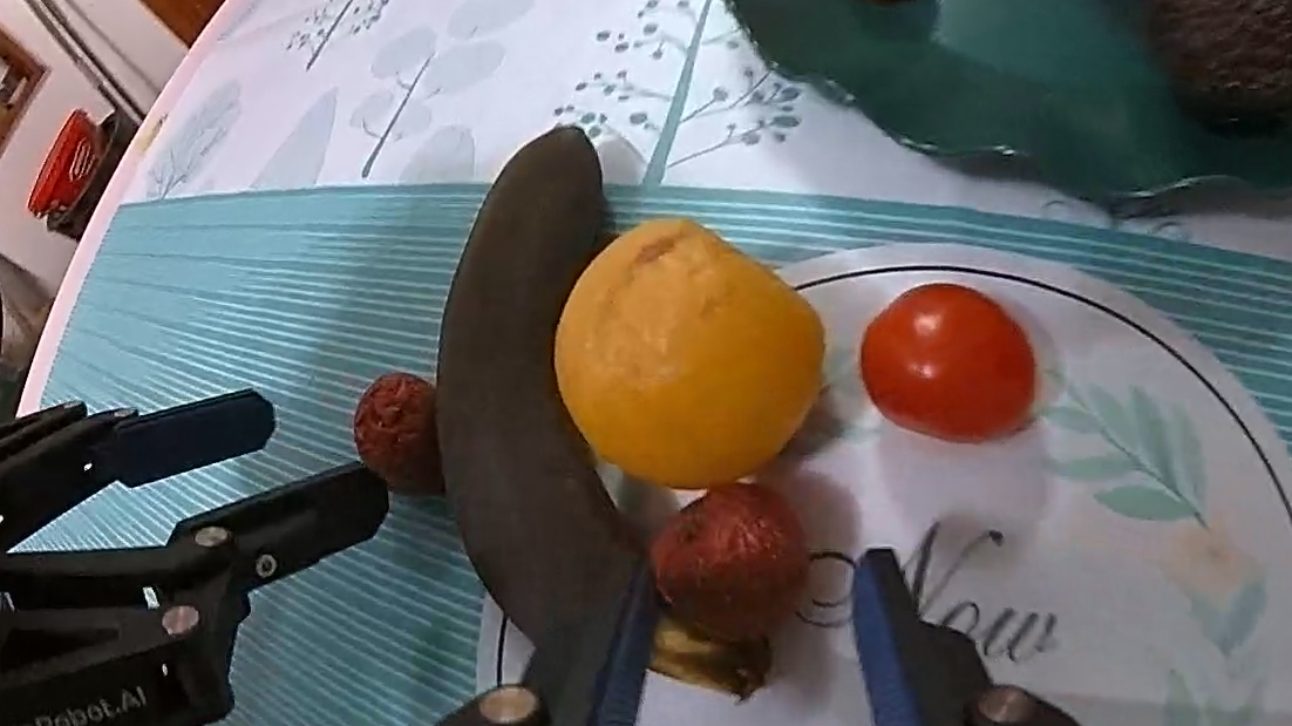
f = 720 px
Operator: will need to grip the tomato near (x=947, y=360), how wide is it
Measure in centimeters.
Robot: 3.6
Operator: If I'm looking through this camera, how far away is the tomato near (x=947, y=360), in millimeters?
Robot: 135
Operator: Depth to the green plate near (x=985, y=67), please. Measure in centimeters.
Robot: 18.4
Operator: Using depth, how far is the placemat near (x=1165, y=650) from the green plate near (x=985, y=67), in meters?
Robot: 0.159
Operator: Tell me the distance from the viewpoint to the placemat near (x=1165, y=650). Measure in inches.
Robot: 5.0
